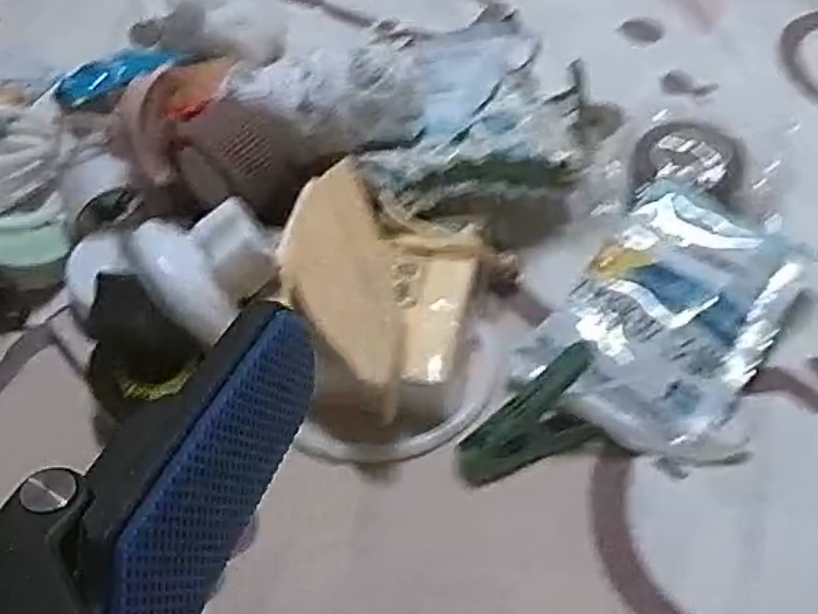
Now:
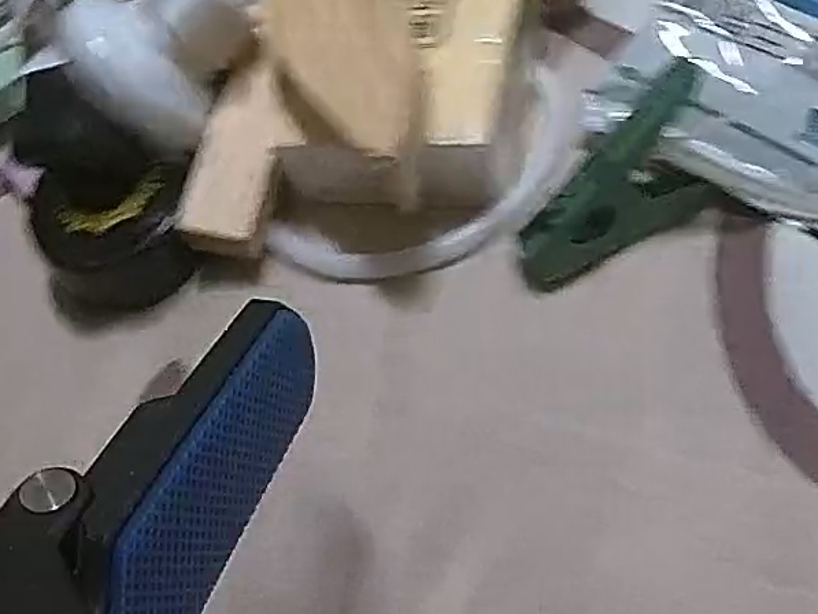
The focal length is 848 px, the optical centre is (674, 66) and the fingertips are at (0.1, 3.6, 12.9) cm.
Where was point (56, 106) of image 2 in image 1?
[126, 302]
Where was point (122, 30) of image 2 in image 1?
[181, 256]
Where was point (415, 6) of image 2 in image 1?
[397, 275]
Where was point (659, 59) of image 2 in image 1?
[567, 335]
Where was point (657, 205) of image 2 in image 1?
[557, 436]
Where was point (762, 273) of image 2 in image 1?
[624, 489]
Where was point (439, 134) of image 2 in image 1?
[410, 372]
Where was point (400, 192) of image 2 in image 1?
[383, 411]
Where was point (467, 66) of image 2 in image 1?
[432, 324]
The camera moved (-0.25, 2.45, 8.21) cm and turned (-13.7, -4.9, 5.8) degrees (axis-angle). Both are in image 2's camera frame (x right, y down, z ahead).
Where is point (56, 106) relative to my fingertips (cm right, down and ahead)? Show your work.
Match in image 1: (126, 302)
Lens distortion: large, but it mostly cancels out here
With the camera's turn undone = (126, 302) rotated by (13.7, 4.9, -5.8) degrees = (258, 133)
Shift in x = 258 - 56 = 202 px
Pixels from centre = 258 - 674 = -416 px
Depth = (focal length · move right - pixels from centre · move ahead) / shift = (848 · (-0.25) - (-416) · 8.21) / 202 = (-212 - (-3415.36)) / 202 = 3203.36 / 202 = 15.9 cm
Right of the camera ≈ -14.4 cm
Down from the camera ≈ 0.9 cm
From the fingertips = (right, down, depth) - fingertips = (-14.4, 0.9, 15.9) - (0.1, 3.6, 12.9) = (-14.5, -2.7, 3.0) cm
Between the fingers? no
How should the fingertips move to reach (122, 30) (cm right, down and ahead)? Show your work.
Match in image 1: (181, 256)
Lens distortion: large, but it mostly cancels out here
With the camera's turn undone = (181, 256) rotated by (13.7, 4.9, -5.8) degrees = (296, 88)
Shift in x = 296 - 122 = 174 px
Pixels from centre = 296 - 674 = -378 px
Depth = (focal length · move right - pixels from centre · move ahead) / shift = (848 · (-0.25) - (-378) · 8.21) / 174 = (-212 - (-3103.38)) / 174 = 2891.38 / 174 = 16.6 cm
Right of the camera ≈ -12.8 cm
Down from the camera ≈ -0.8 cm
From the fingertips = (right, down, depth) - fingertips = (-12.8, -0.8, 16.6) - (0.1, 3.6, 12.9) = (-12.9, -4.4, 3.7) cm
Between the fingers? no
